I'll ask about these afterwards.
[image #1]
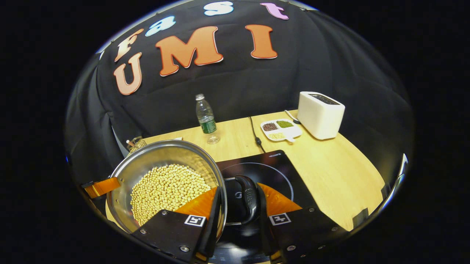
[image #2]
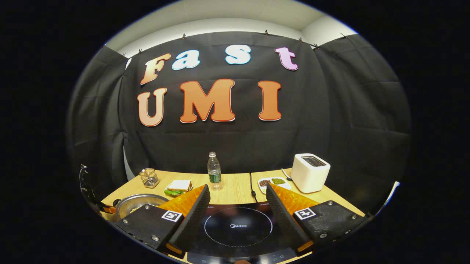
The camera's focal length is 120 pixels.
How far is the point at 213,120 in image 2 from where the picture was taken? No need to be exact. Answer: Around 71 cm
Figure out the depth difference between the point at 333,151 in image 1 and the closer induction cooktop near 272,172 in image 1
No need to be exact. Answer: Around 4 cm
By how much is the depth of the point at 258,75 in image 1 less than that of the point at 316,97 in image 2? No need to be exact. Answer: 16 cm
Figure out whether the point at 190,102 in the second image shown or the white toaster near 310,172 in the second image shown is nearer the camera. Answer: The white toaster near 310,172 in the second image shown
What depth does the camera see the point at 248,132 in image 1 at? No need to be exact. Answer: Around 51 cm
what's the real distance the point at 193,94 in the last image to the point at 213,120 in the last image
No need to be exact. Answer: Around 24 cm
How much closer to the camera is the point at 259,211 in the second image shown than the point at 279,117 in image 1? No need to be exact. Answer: 26 cm
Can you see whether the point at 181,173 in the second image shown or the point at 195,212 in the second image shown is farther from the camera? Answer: The point at 181,173 in the second image shown
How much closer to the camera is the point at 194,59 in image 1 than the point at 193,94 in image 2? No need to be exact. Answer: 22 cm
